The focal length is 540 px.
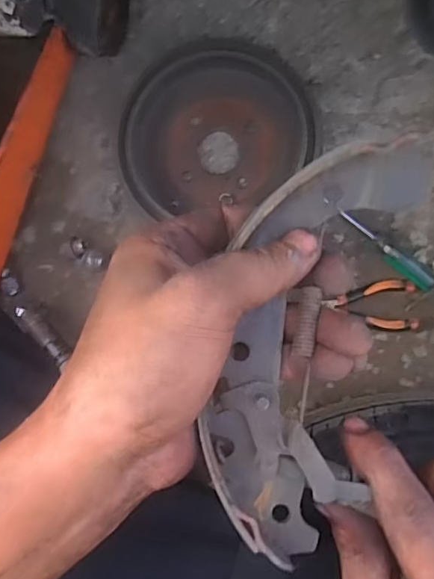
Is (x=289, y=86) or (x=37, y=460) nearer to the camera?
(x=37, y=460)

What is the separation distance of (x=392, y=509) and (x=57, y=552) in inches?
4.85

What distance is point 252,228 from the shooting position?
0.201 meters

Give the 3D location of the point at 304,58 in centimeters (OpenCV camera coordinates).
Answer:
(10.8, -28.8, 67.0)

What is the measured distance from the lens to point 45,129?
650 millimetres

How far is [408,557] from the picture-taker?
0.638ft

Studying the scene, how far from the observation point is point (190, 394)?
6.77 inches

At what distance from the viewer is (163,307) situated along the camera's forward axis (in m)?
0.174

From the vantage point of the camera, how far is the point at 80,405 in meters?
0.174

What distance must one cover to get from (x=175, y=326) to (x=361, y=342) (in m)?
0.072

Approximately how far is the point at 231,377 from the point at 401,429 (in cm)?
30.7

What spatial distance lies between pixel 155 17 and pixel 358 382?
20.69 inches

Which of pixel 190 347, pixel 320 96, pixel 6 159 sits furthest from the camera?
pixel 320 96

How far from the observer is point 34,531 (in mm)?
184

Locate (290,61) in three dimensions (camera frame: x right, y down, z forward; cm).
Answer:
(9.2, -28.3, 66.8)

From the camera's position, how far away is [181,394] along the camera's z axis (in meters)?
0.170

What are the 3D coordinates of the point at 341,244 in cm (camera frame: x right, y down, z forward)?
(15.4, -5.5, 66.7)

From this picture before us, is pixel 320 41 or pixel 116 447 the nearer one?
pixel 116 447

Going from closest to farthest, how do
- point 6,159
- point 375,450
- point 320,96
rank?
point 375,450 → point 6,159 → point 320,96

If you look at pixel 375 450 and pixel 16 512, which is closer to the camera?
pixel 16 512

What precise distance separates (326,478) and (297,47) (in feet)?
1.974

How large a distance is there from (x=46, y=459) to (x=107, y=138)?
57.6 cm

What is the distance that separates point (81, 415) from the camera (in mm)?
173
